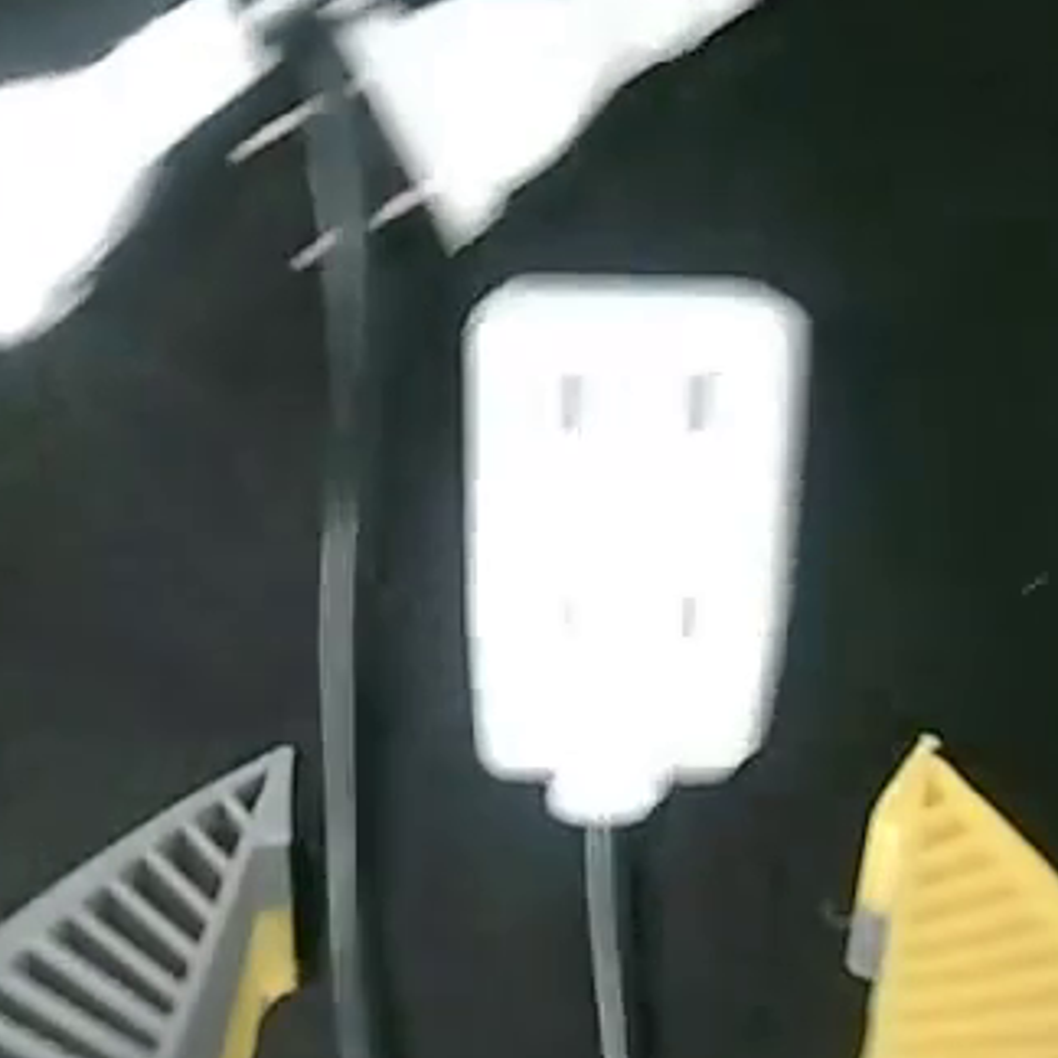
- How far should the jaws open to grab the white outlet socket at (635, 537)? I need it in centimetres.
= 3.5
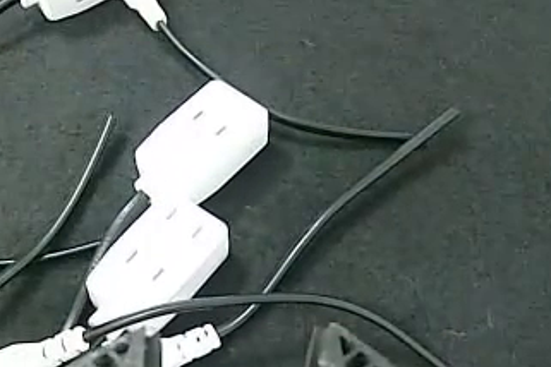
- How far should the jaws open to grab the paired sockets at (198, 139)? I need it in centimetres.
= 3.3
